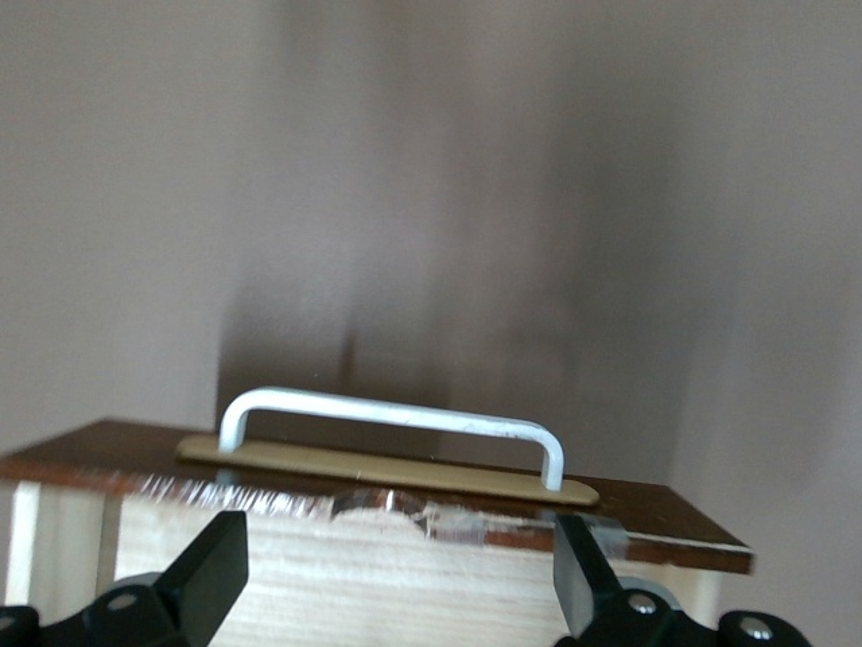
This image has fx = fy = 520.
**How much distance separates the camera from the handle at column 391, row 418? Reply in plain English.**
Somewhere near 10.5 inches.

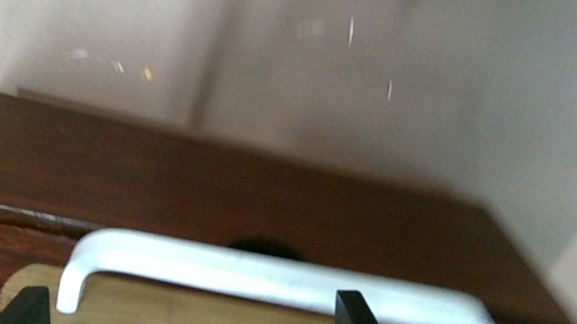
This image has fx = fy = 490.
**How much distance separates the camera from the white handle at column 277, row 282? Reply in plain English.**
Somewhere near 6.6 inches.

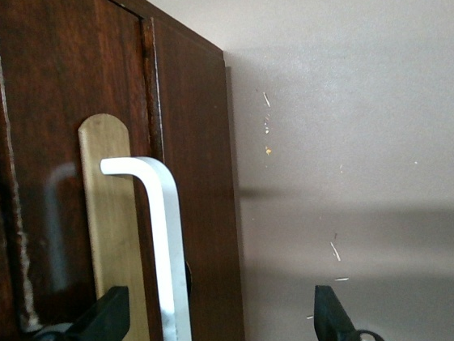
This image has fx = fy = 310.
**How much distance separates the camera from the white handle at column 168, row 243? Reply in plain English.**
Somewhere near 5.4 inches.

